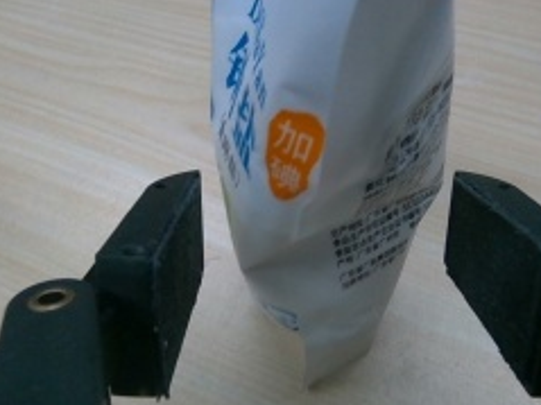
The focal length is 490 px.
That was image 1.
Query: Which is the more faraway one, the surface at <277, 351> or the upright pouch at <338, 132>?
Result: The surface at <277, 351>.
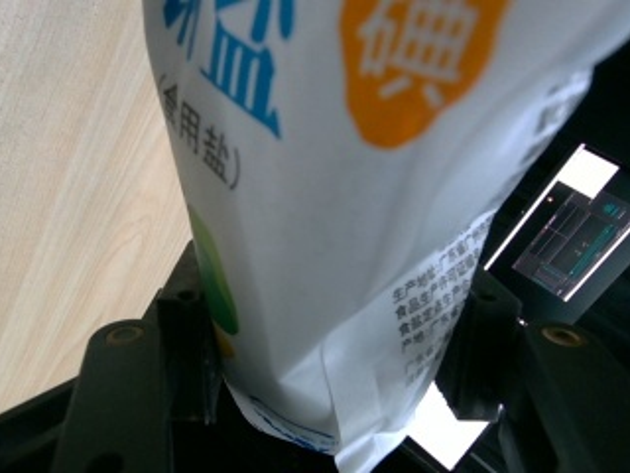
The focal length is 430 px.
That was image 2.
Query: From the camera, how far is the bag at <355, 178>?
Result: 2.1 in.
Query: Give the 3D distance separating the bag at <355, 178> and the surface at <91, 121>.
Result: 7.0 in.
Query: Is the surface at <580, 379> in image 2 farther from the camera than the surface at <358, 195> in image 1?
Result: Nope.
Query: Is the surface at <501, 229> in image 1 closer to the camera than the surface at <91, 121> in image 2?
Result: Yep.
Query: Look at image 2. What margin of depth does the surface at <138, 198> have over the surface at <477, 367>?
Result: 6.2 in.
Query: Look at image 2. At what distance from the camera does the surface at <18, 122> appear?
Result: 6.3 in.
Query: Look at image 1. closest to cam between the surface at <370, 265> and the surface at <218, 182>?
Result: The surface at <370, 265>.
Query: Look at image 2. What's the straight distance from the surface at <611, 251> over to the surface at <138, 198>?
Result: 63.8 in.
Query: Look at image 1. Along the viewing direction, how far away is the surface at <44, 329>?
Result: 2.5 in.
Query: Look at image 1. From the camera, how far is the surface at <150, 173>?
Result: 8.7 in.
